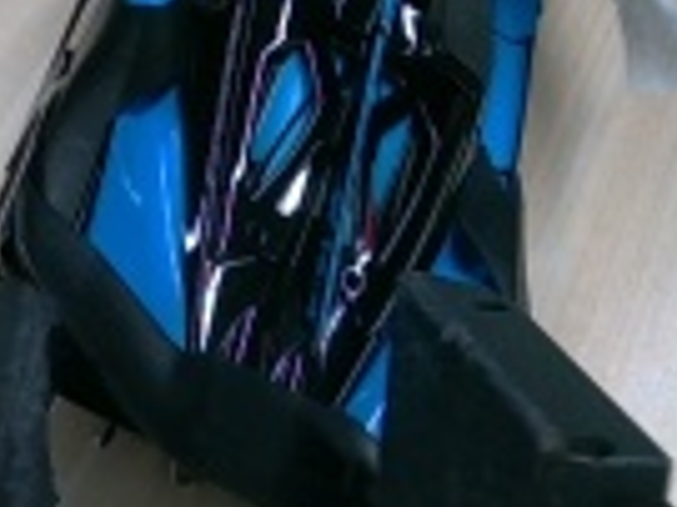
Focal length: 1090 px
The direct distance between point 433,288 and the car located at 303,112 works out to 0.029 m.
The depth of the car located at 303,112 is 0.114 m.
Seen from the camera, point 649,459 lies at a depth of 0.073 m.
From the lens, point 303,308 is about 0.103 m away.
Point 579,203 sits 0.185 m from the camera.
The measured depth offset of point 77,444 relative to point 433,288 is 0.052 m.
